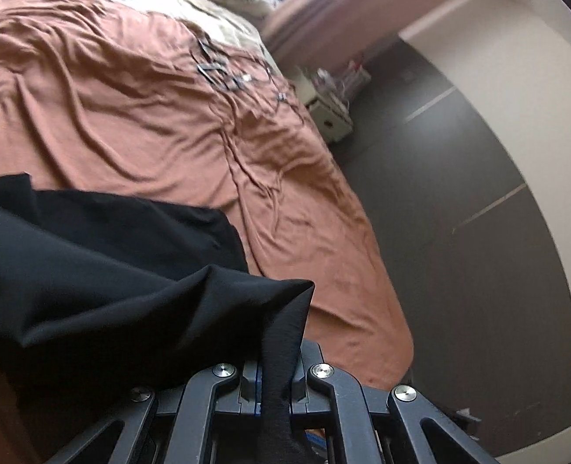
**Question:** From the camera's point of view, is the pants at (71, 285) more than 3.9 cm away?
**Answer:** yes

**Question:** Find the distance between the bedspread at (136, 96) and the camera. Reply in plain English.
**Answer:** The depth is 32.0 cm.

**Question:** How much greater is the camera distance to the point at (405, 175) than to the point at (92, 153)? Reply in plain English.
**Answer:** About 115.0 cm further away.

**Question:** Distance of the point at (274, 122) from the lens? Reply in plain English.
**Answer:** Approximately 53.1 cm.

